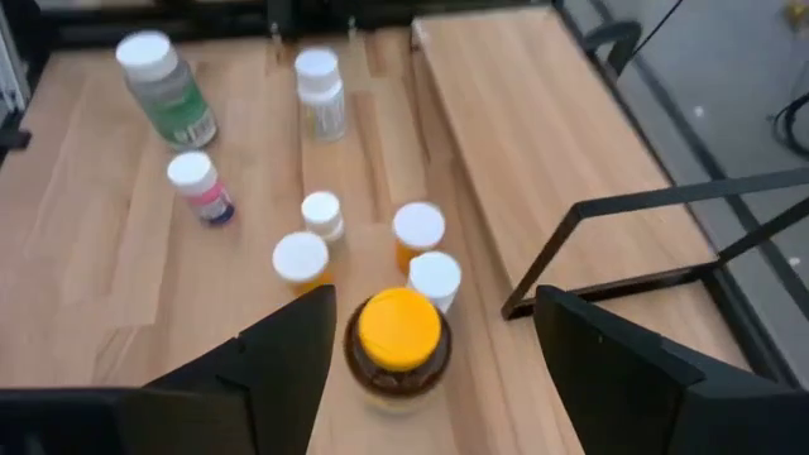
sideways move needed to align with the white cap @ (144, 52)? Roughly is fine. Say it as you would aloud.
Left: twenty-six centimetres
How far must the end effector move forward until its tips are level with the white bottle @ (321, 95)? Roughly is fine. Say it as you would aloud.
Thirty-six centimetres
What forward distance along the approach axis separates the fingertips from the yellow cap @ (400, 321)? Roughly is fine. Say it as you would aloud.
Eleven centimetres
